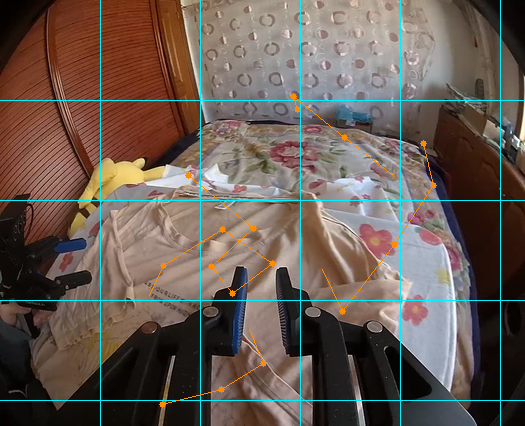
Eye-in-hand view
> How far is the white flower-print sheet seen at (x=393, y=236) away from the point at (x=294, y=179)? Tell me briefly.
About 0.572 meters apart.
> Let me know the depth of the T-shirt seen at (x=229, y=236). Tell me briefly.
The depth is 0.243 meters.
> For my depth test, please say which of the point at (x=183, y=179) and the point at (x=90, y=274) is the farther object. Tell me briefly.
I think the point at (x=183, y=179).
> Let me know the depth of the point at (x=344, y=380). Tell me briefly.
About 0.040 meters from the camera.
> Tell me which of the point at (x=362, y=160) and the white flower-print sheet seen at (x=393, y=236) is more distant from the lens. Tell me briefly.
Looks like the point at (x=362, y=160).
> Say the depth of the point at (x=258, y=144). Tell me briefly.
About 1.010 meters.
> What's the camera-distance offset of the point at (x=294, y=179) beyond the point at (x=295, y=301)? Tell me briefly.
Around 0.670 meters deeper.
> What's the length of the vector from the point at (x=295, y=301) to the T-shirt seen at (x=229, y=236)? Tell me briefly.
Around 0.169 meters.
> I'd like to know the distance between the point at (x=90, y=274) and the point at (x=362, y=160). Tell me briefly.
It's about 0.996 meters.
